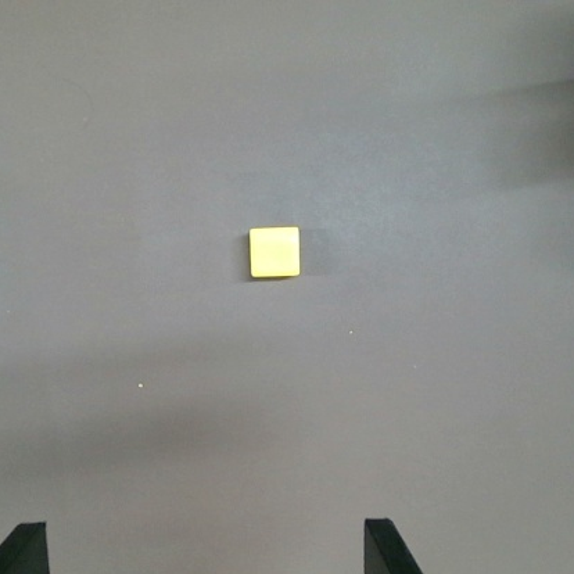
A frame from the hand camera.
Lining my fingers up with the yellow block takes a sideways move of 0.050 m right.
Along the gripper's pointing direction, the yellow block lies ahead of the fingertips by 0.402 m.
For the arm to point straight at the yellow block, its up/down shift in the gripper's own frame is 0.108 m up.
